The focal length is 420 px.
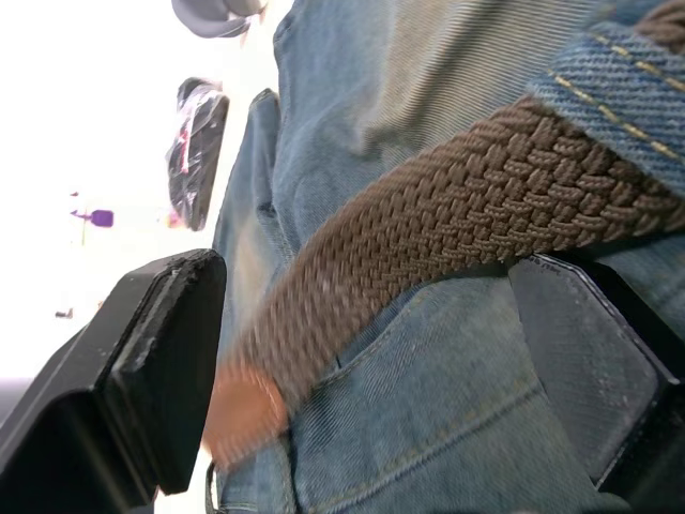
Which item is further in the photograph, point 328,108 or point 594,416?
point 328,108

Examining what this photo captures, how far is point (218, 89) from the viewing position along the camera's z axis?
60.1cm

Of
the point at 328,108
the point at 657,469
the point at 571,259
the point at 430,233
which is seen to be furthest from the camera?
the point at 328,108

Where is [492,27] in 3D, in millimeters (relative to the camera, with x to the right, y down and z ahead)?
(41, -61, 112)

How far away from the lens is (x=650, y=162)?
0.214 ft

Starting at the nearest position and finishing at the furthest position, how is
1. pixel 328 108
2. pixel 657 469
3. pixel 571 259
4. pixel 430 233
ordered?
1. pixel 657 469
2. pixel 571 259
3. pixel 430 233
4. pixel 328 108

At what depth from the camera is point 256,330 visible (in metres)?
0.140

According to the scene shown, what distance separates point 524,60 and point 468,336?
7.2cm

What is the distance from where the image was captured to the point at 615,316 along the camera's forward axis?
6.4 cm

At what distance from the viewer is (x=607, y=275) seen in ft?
0.235

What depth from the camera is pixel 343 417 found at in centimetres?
13.6

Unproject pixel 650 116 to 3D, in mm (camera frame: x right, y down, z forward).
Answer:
(48, -21, 63)

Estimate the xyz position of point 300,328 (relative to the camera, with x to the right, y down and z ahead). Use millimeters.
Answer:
(-13, 23, 130)

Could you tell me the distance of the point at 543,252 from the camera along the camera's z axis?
8.5 cm

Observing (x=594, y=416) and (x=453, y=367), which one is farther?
(x=453, y=367)

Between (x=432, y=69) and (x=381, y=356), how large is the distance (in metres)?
0.092

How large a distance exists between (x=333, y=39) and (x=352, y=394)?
0.649ft

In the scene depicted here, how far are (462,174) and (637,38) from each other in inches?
1.46

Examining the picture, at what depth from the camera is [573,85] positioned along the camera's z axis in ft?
0.230

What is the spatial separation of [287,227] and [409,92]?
0.105 meters

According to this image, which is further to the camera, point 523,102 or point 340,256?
point 340,256

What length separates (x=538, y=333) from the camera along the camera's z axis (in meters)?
0.083
